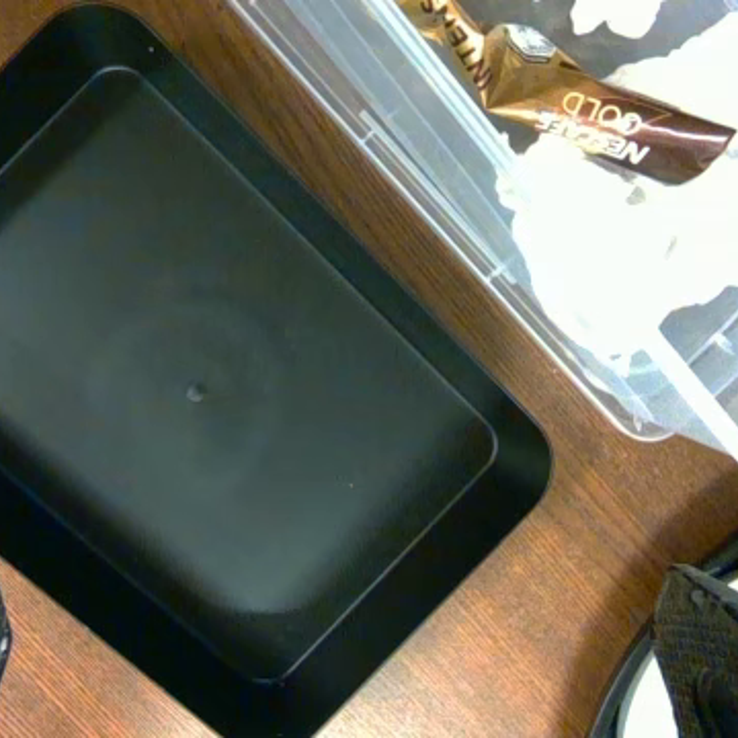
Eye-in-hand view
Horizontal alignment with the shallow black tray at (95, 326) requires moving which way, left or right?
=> Should be left.
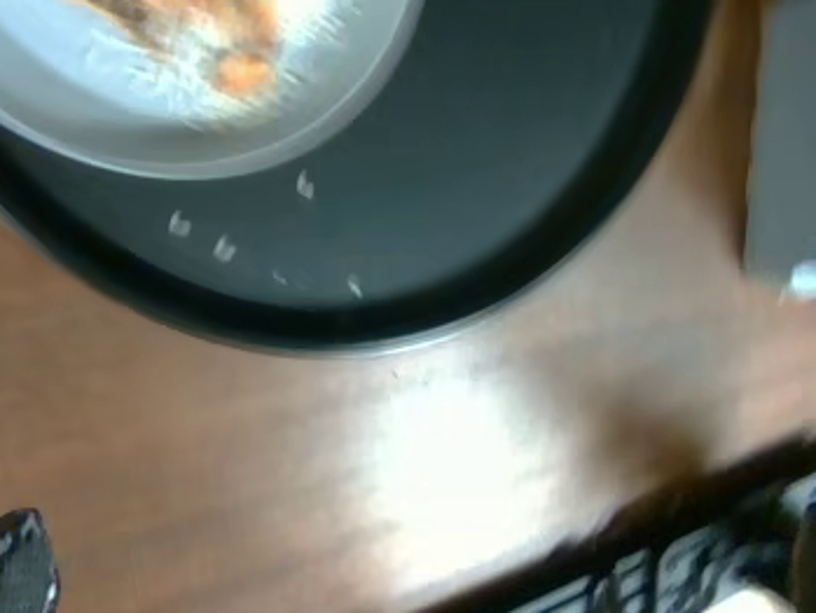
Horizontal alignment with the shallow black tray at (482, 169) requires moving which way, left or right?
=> Should be right.
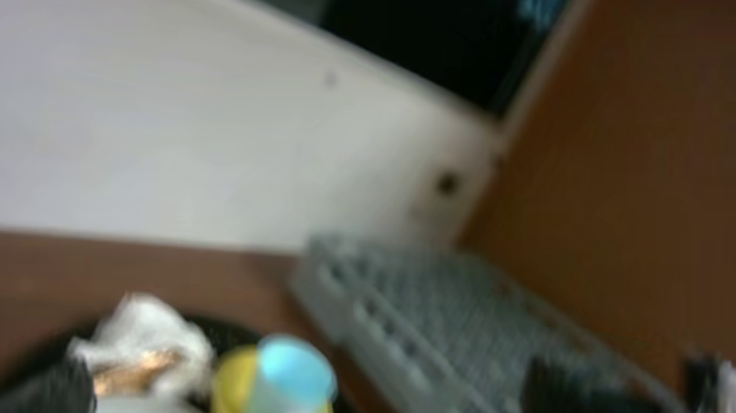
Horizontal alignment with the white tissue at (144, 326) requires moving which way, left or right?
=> Should be left.
